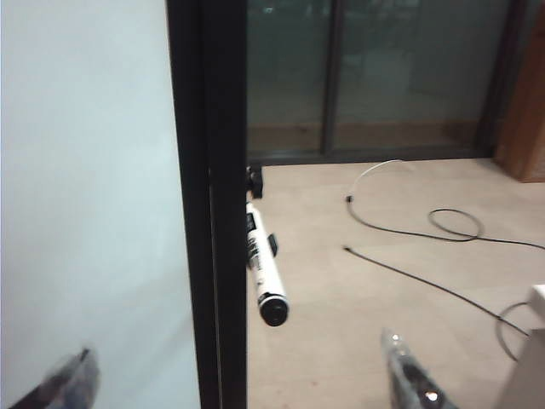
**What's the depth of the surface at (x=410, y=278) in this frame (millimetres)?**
1542 millimetres

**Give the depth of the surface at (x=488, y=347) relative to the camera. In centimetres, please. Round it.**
125 centimetres

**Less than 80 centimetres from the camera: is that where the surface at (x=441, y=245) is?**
no

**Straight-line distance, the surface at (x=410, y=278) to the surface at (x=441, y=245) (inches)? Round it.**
13 inches

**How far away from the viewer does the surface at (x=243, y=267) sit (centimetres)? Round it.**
24 centimetres

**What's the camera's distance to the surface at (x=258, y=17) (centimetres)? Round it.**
195 centimetres

